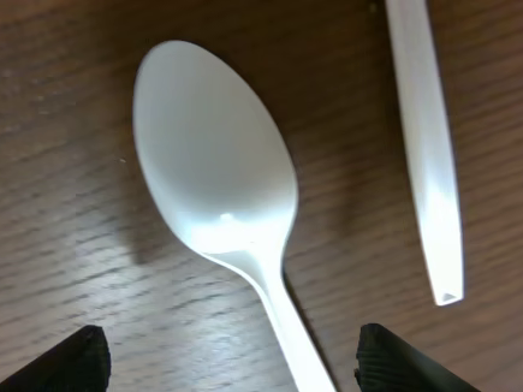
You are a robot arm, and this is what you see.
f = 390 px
[INFO] forward distance from the jaw tips along the gripper's axis to the white spoon located at (218, 168): 2.3 cm
[INFO] the long white handle located at (420, 94) forward separation from the gripper tips along the gripper's axis: 3.0 cm
[INFO] sideways alignment to the long white handle located at (420, 94): right by 4.9 cm
[INFO] in-hand camera vertical offset from the tool axis to the white spoon located at (218, 168): up by 4.1 cm
